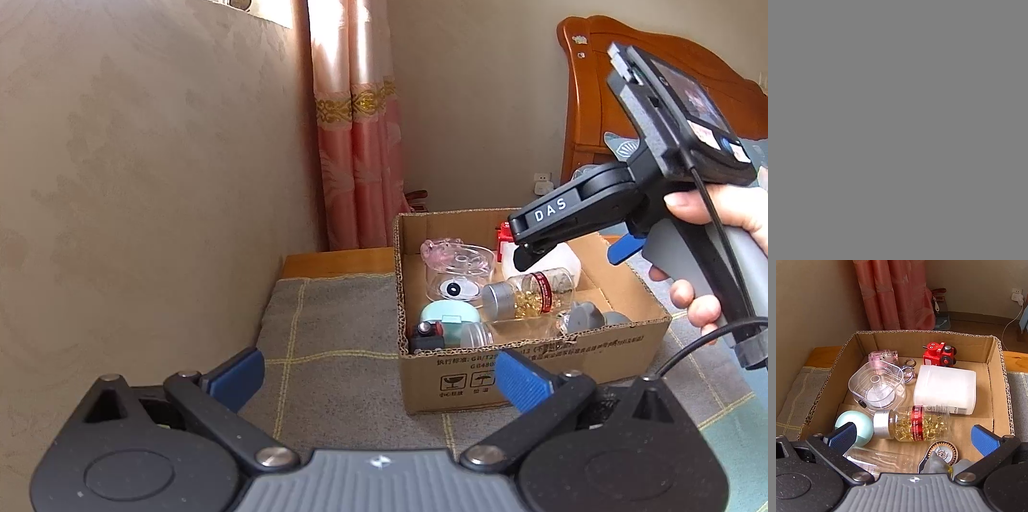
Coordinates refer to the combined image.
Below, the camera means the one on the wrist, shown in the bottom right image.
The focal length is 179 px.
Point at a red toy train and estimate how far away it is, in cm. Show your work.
Position in the image: (939, 357)
Opposite edges: (924, 353), (955, 355)
Size in the image = sqrt((955 - 924)^2 + (355 - 353)^2) = 31 px
True size ≈ 5.1 cm
Depth = focal length * true size / size in the image = 179 * 5.1 / 31 = 29.4 cm
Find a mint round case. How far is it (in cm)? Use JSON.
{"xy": [864, 425], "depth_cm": 23.0}
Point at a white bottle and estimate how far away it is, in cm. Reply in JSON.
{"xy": [944, 388], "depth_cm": 23.2}
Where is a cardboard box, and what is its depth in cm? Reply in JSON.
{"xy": [1001, 373], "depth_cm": 22.3}
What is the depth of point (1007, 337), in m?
1.150
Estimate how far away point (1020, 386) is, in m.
0.291
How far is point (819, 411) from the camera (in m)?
0.222
